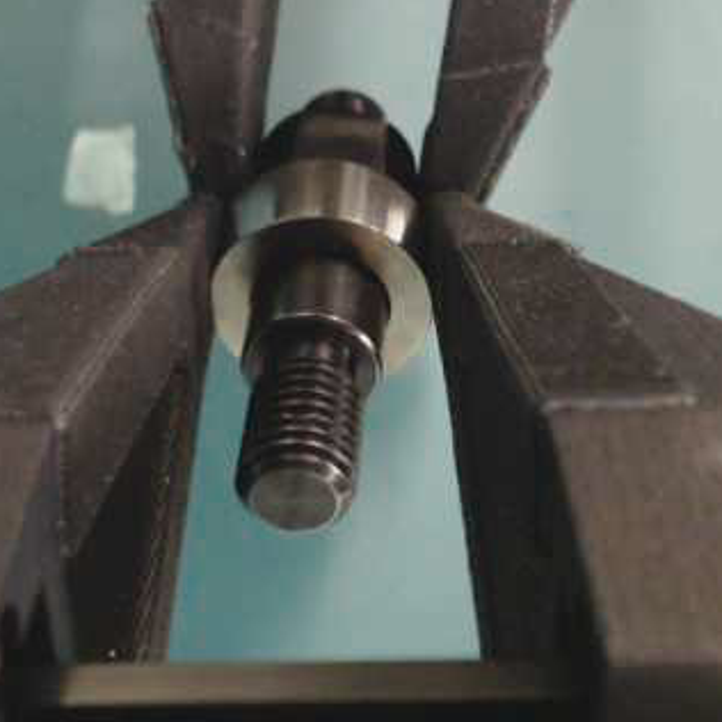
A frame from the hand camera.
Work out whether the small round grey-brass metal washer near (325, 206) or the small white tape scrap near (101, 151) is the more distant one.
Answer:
Farther: the small white tape scrap
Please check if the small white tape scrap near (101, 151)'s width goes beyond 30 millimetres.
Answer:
no
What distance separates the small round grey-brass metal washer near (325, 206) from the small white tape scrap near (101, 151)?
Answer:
Somewhere around 10 centimetres.
